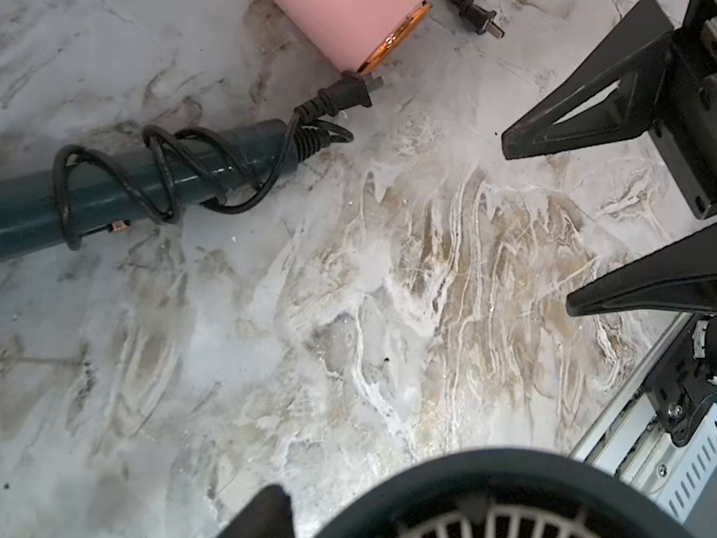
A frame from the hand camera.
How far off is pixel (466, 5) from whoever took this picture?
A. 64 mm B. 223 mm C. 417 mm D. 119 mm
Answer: C. 417 mm
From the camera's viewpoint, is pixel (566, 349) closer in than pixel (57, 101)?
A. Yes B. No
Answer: B. No
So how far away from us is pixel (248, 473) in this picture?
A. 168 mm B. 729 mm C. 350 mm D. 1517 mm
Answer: C. 350 mm
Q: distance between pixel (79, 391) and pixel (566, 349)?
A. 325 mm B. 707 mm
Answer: A. 325 mm
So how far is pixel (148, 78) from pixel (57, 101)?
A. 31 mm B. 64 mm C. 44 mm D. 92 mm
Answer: C. 44 mm
